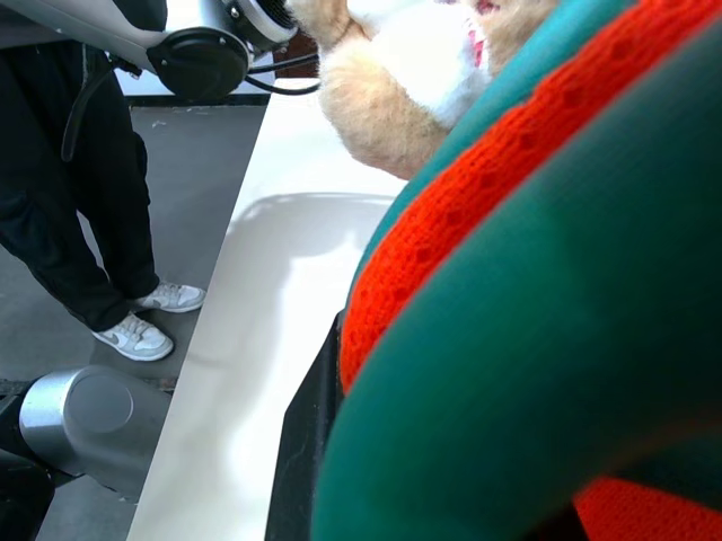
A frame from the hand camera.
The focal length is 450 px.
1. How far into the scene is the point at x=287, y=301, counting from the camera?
34 centimeters
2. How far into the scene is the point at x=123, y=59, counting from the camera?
30 centimeters
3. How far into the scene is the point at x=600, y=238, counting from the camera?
5 centimeters
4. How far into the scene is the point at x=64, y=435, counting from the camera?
34 centimeters
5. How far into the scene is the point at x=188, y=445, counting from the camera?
26 centimeters
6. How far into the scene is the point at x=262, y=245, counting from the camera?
39 centimeters
